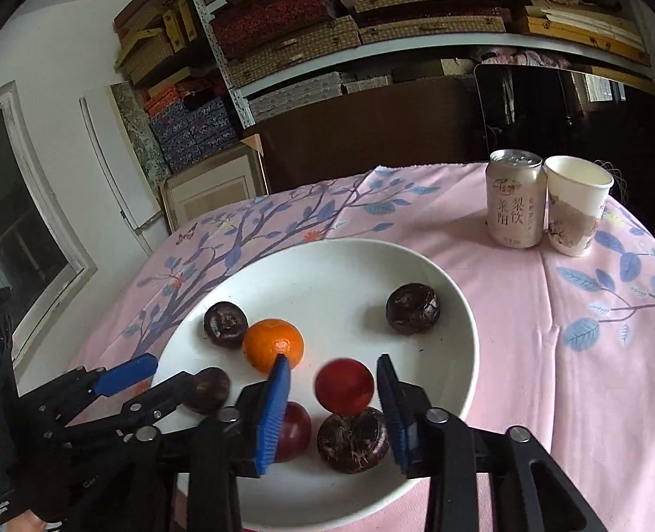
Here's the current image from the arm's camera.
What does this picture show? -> Black gripper jaws with blue pads reach over a white plate holding an orange citrus fruit and several dark and red round items, with a can and a paper cup behind it.
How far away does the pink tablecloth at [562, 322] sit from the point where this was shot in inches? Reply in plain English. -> The camera is separated from the pink tablecloth at [562, 322] by 6.2 inches.
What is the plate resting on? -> A table covered with a pink, leaf-patterned cloth.
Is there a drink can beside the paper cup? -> Yes, there is.
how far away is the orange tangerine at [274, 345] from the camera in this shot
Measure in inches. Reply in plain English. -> The orange tangerine at [274, 345] appears at a camera distance of 7.3 inches.
